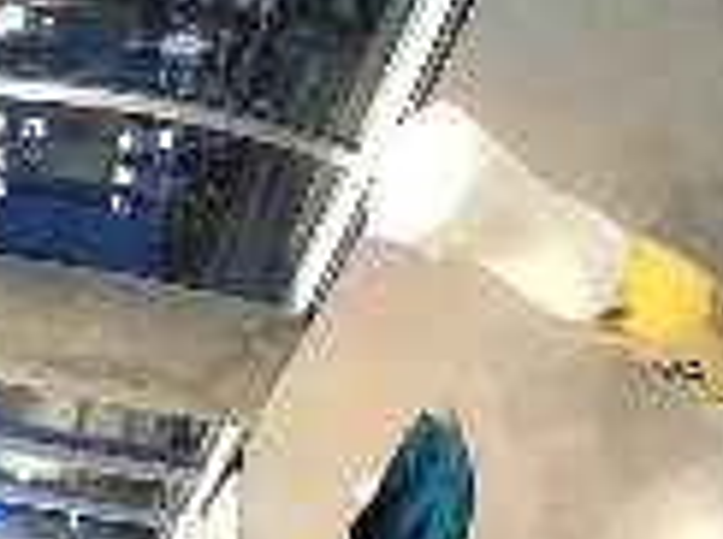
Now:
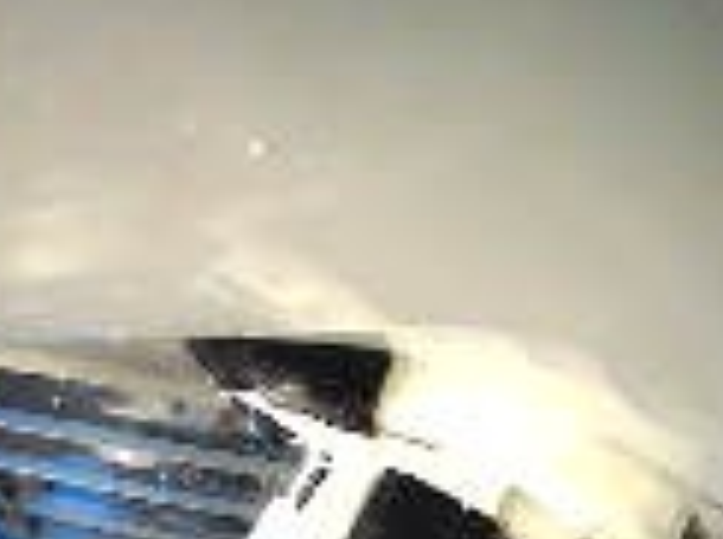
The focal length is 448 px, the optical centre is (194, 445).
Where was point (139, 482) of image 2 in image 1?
[52, 493]
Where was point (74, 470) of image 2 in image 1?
out of view
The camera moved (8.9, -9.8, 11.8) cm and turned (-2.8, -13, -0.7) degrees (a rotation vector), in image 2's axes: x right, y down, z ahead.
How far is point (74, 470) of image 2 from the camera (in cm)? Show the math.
In image 1: out of view, so can't triangulate
Depth by eye ≈ 419.7 cm
